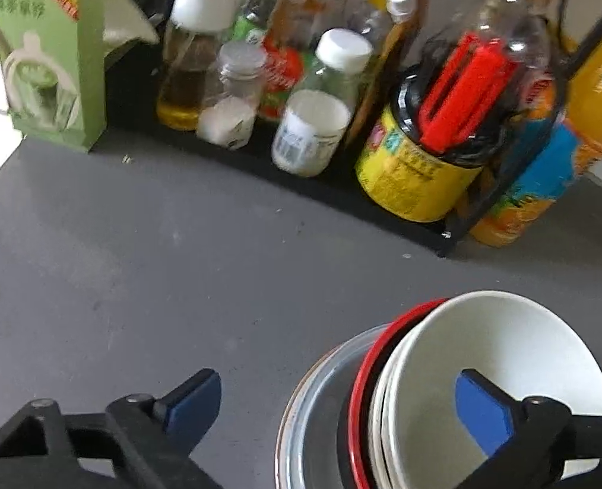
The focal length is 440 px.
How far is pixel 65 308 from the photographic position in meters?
0.283

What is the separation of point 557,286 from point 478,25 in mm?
315

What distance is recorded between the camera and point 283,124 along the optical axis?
36.8 centimetres

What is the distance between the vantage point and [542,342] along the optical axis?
0.231 metres

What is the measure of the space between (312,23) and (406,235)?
20.6 cm

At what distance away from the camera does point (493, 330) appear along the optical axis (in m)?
0.236

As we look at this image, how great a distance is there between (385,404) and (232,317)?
0.526ft

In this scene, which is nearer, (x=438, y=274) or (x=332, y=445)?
(x=332, y=445)

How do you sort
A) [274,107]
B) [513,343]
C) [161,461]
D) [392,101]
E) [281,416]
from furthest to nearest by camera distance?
[274,107], [392,101], [281,416], [513,343], [161,461]

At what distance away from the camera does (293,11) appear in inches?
12.58

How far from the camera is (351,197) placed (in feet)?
1.260

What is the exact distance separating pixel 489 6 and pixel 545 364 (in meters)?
0.245

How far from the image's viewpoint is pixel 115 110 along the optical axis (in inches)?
14.75

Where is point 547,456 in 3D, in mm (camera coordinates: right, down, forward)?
(46, 40, 67)

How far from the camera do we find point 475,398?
0.116 m

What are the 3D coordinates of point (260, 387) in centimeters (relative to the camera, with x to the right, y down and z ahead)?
(-2.9, 9.9, 29.4)

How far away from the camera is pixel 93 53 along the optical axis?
0.292m

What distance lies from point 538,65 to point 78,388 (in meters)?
0.397

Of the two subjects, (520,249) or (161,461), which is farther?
(520,249)

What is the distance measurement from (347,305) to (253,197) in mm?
124

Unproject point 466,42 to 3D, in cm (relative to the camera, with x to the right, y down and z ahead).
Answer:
(11.1, -14.2, 26.7)

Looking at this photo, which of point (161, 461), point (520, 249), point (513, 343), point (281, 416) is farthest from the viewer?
point (520, 249)
